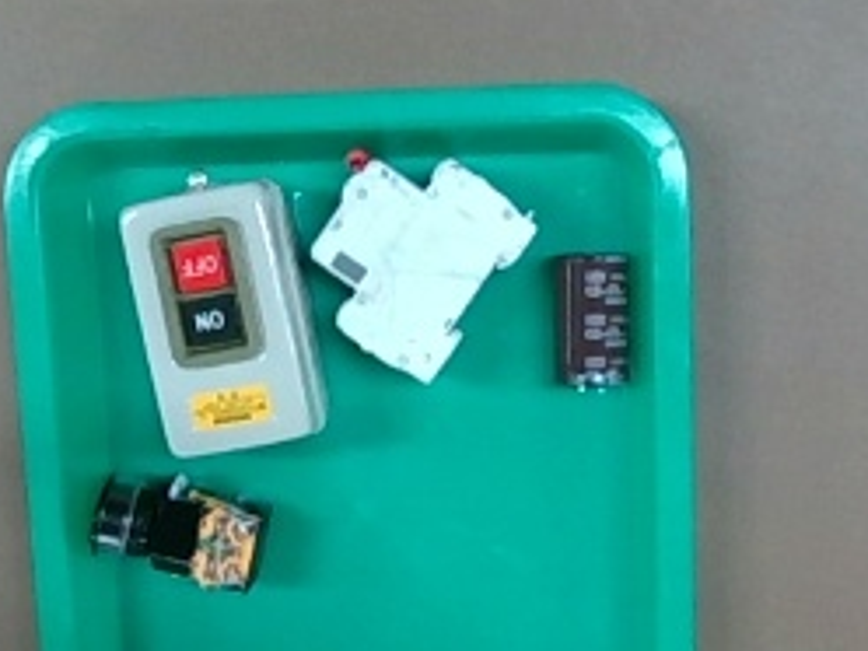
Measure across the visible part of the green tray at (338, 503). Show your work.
Real size ≈ 25.8 cm
Edge pixels: (34, 513), (692, 493)
Apparent size = √((692 − 34)² + (513 − 493)²) = 658 px
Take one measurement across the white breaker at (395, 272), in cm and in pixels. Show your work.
Real size ≈ 7.6 cm
Edge pixels: (351, 336), (468, 170)
Apparent size = √((468 − 351)² + (336 − 170)²) = 203 px
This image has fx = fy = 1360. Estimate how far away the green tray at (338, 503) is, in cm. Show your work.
Distance from the camera = focal length × real size ÷ apparent size = 1360 × 25.8 ÷ 658 = 53.3 cm
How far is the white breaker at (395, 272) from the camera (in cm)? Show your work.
Distance from the camera = focal length × real size ÷ apparent size = 1360 × 7.6 ÷ 203 = 50.9 cm
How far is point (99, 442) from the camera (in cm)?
55.2
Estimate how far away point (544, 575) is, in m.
0.561
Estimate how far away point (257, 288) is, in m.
0.498
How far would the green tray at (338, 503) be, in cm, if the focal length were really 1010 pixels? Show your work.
Distance from the camera = focal length × real size ÷ apparent size = 1010 × 25.8 ÷ 658 = 39.6 cm
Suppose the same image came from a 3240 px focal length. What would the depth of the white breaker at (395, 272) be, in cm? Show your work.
Distance from the camera = focal length × real size ÷ apparent size = 3240 × 7.6 ÷ 203 = 121.3 cm
